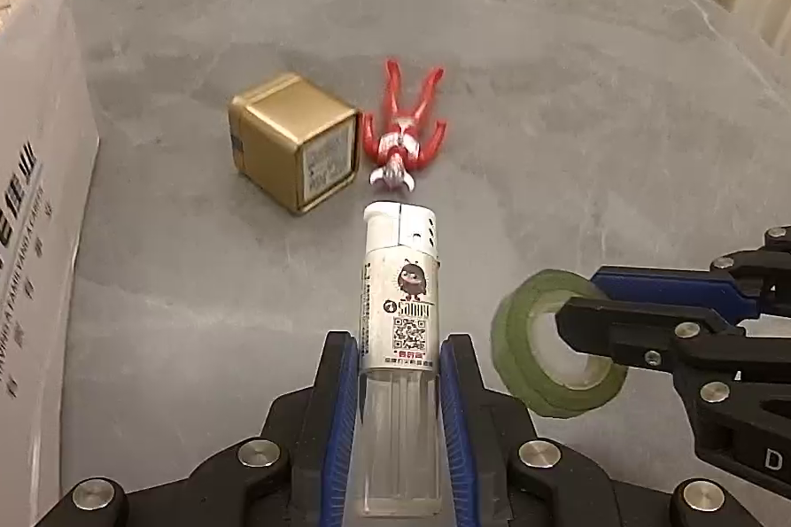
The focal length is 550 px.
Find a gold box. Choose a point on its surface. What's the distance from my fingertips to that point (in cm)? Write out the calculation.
Where the fingertips would meet: at (395, 350), depth ≈ 13.1 cm
Gold box: at (290, 137), depth ≈ 24.5 cm
Ahead = object depth − fingertip depth = 24.5 − 13.1 = 11.4 cm
Right of the fingertips ≈ -4.8 cm
Down from the fingertips ≈ -6.7 cm
Distance = √(ahead² + right² + down²) = √(11.4² + (-4.8)² + (-6.7)²) = 14.1 cm
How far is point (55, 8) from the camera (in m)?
0.209
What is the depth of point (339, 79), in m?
0.366
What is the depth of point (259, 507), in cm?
6.9
